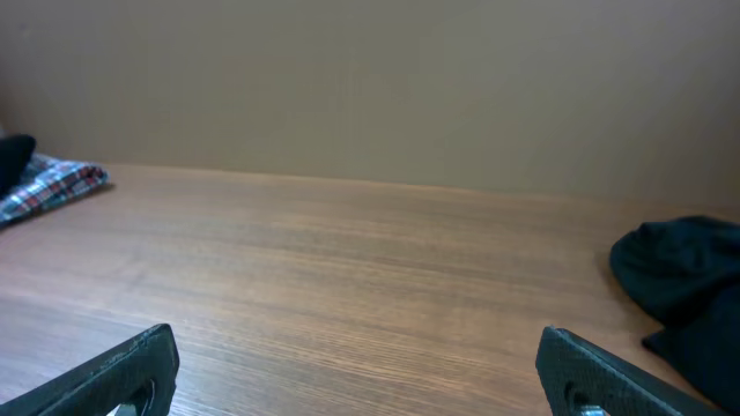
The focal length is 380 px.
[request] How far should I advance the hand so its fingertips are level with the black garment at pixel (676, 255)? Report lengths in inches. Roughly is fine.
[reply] Approx. 8 inches
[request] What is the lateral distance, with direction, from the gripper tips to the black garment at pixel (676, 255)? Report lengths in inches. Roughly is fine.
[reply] Right by 11 inches
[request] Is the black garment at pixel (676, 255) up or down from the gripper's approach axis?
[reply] Down
